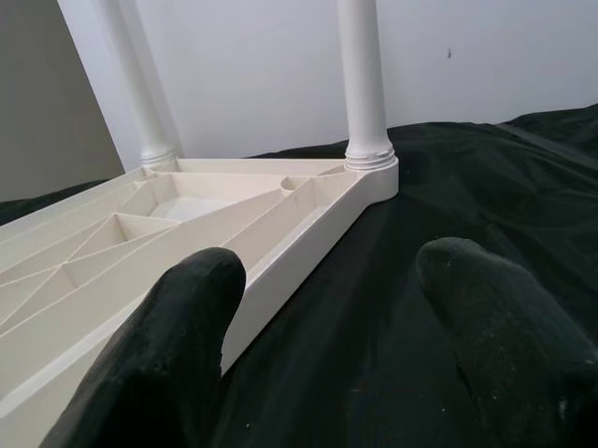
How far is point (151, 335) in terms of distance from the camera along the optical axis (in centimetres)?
6.2

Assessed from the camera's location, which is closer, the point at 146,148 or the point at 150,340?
the point at 150,340

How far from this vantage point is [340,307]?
22.4 cm

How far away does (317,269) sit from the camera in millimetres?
263

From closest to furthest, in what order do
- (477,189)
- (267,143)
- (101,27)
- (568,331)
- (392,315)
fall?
(568,331)
(392,315)
(477,189)
(101,27)
(267,143)

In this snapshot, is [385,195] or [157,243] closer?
[157,243]

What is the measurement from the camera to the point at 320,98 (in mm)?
535

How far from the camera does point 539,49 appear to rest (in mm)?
485

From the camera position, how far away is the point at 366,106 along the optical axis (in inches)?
12.88

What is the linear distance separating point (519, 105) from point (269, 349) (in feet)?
1.655

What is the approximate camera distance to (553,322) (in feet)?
0.201

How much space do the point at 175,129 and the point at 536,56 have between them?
0.517 m

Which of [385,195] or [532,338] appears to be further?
[385,195]

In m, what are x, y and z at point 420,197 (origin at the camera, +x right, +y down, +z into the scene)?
(0.112, -0.020, 0.346)

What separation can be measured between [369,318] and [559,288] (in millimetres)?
103

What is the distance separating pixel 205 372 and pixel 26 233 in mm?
366

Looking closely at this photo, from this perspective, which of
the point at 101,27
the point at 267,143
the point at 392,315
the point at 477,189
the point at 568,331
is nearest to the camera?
the point at 568,331

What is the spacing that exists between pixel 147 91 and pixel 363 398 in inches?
18.44

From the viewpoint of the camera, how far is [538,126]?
1.571 feet

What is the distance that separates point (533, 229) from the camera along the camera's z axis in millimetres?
261

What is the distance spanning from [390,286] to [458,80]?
39.6cm

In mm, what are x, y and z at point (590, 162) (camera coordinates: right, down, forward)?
(274, -53, 349)

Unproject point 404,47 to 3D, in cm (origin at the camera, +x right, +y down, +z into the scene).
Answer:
(14.2, -23.1, 50.1)
